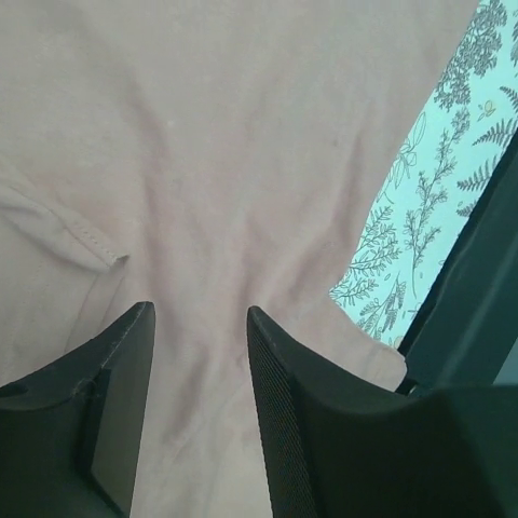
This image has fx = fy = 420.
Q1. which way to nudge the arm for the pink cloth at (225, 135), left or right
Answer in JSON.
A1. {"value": "right"}

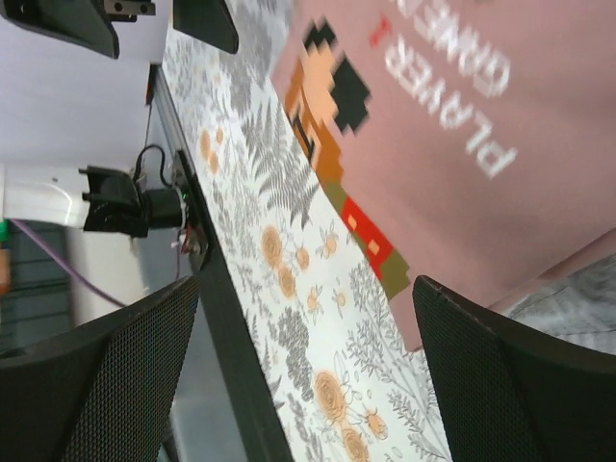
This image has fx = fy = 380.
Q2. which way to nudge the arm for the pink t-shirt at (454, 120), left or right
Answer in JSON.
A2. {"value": "right"}

